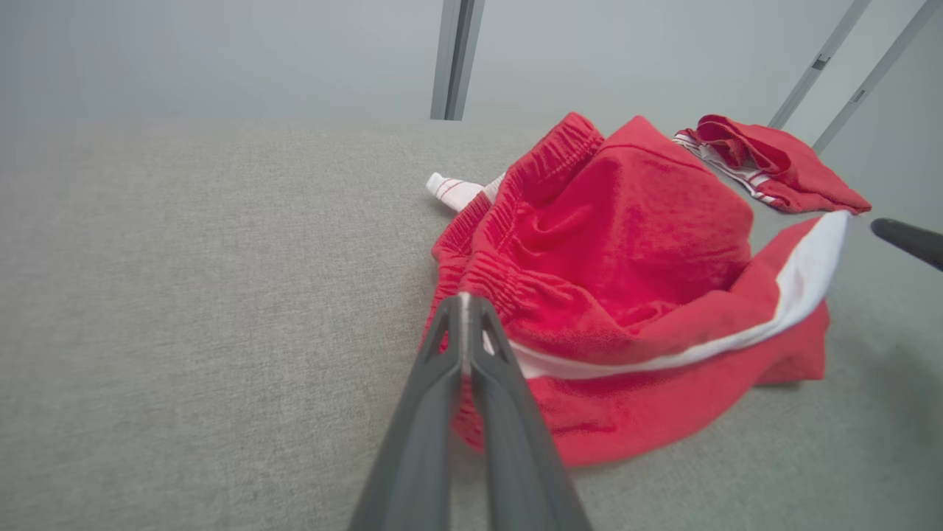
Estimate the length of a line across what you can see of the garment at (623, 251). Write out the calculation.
Actual size ≈ 14.1 cm
Edge pixels: (529, 152), (751, 385)
Size in pixels = √((751 − 529)² + (385 − 152)²) = 322 px
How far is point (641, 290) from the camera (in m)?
0.156
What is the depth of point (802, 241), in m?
0.188
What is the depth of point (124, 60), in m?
0.462
